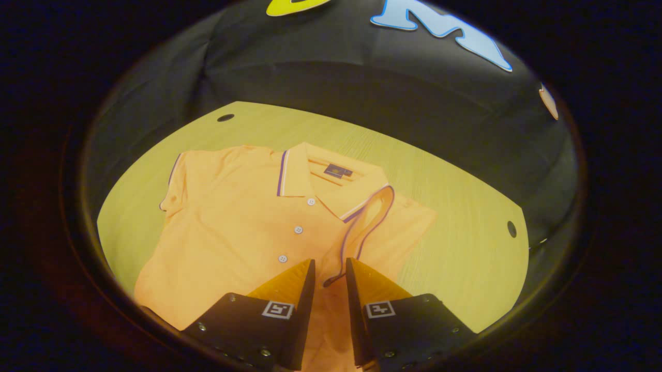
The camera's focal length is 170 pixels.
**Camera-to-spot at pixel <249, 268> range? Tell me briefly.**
Depth: 5.4 inches.

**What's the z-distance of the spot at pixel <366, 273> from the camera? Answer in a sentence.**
The camera is 4.5 inches from the spot at pixel <366, 273>.

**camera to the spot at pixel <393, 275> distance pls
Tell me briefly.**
About 6.1 inches from the camera.

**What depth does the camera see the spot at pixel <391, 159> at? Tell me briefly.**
Somewhere near 12.6 inches.

